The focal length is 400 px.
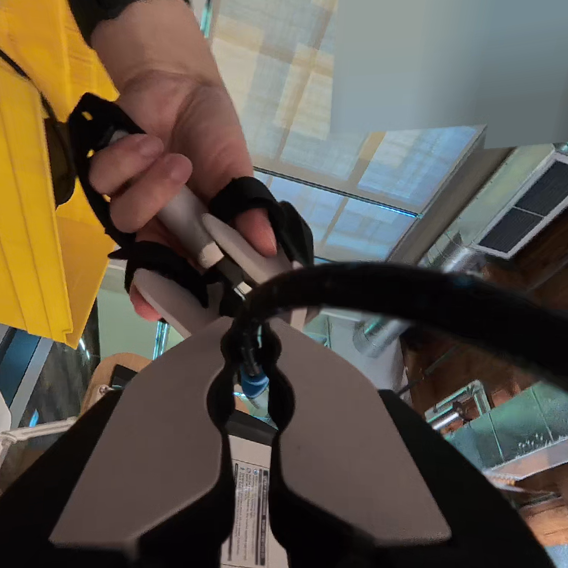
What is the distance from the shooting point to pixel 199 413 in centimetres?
8.4

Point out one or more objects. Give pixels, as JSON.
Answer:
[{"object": "blue plug", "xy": [257, 383]}, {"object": "cable", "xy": [452, 297]}]

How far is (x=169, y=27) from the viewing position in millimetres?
226

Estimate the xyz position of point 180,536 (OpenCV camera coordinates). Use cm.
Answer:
(-1.8, 4.3, 6.0)

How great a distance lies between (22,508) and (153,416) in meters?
0.029

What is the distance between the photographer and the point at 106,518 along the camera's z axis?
2.34 inches

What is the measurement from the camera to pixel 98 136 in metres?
0.213

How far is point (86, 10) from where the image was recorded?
22.0cm

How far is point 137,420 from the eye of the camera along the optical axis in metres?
0.081

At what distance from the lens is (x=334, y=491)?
67mm

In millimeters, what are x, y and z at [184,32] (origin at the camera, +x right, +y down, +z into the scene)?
(-54, -126, 231)

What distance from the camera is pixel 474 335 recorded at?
0.161ft

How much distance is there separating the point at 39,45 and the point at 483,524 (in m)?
0.517
